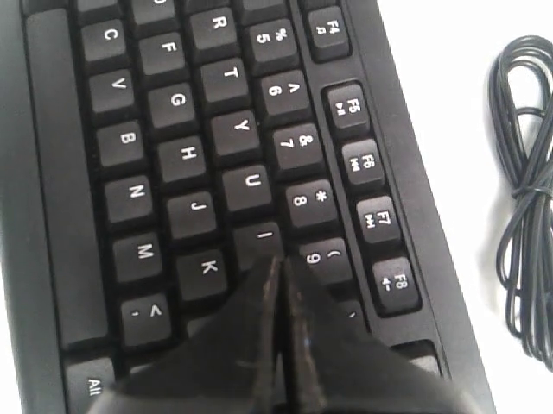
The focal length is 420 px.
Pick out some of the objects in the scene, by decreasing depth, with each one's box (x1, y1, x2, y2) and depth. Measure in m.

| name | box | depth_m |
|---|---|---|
| black coiled cable | [488, 36, 553, 371] | 0.141 |
| black keyboard | [0, 0, 493, 414] | 0.139 |

